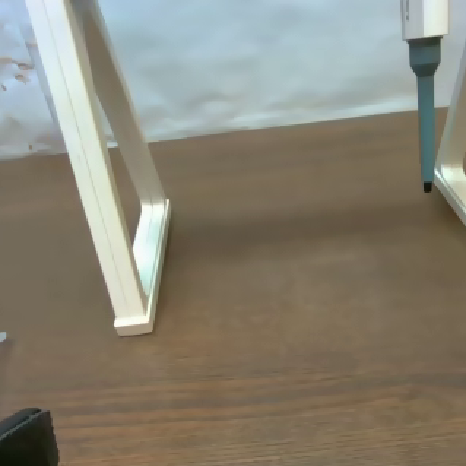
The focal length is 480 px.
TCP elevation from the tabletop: 16.3 centimeters
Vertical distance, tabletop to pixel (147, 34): 12.3 centimeters
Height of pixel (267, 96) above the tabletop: 3.7 centimeters
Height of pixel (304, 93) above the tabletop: 3.6 centimeters
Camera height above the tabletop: 24.9 centimeters
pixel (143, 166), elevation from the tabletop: 6.3 centimeters
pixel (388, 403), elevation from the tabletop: 0.0 centimeters
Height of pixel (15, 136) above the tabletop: 2.7 centimeters
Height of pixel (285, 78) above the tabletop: 5.6 centimeters
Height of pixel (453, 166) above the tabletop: 2.1 centimeters
